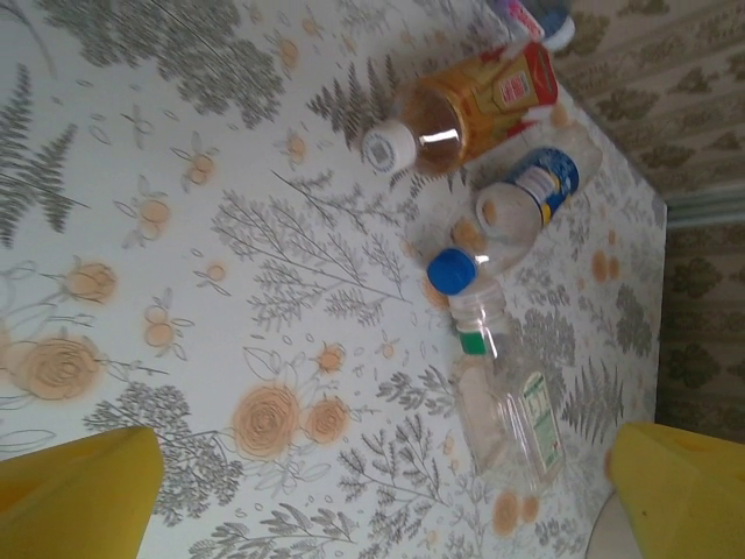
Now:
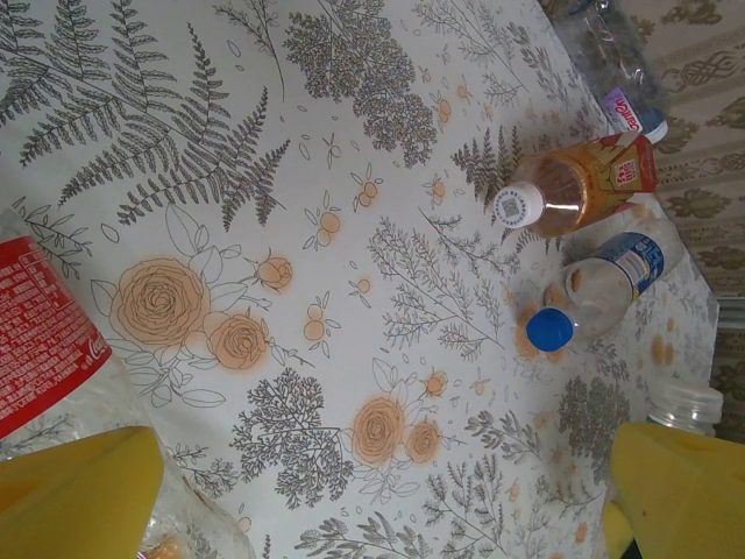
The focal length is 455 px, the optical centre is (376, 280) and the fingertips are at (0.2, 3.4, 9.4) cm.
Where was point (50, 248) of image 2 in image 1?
out of view
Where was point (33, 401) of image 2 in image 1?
out of view
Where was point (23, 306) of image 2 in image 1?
out of view
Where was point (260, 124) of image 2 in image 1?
[24, 111]
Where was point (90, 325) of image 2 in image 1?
out of view
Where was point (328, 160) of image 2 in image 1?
[137, 138]
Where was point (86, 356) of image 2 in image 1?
out of view
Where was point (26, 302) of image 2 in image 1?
out of view
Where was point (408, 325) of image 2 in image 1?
[283, 304]
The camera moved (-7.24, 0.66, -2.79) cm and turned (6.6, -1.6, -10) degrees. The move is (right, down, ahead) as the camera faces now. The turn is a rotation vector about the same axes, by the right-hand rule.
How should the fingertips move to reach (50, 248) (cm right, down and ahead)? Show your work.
Same point in image 1: out of view, so can't triangulate
Depth: about 17.6 cm
Right of the camera: about -12.8 cm
Down from the camera: about -1.3 cm
From the fingertips = (right, down, depth) - fingertips = (-12.8, -1.3, 17.6) - (0.2, 3.4, 9.4) = (-13.0, -4.7, 8.2) cm
Between the fingers? no
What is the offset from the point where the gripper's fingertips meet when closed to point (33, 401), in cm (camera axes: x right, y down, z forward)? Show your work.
Same point in image 1: out of view, so can't triangulate
Depth: about 12.2 cm
Right of the camera = (x - centre x) * depth / focal length = (33 - 376) * 12.2 / 455 = -9.2 cm
Down from the camera = (y - centre y) * depth / focal length = (401 - 280) * 12.2 / 455 = 3.2 cm
From the fingertips = (right, down, depth) - fingertips = (-9.2, 3.2, 12.2) - (0.2, 3.4, 9.4) = (-9.4, -0.2, 2.8) cm
Between the fingers? no
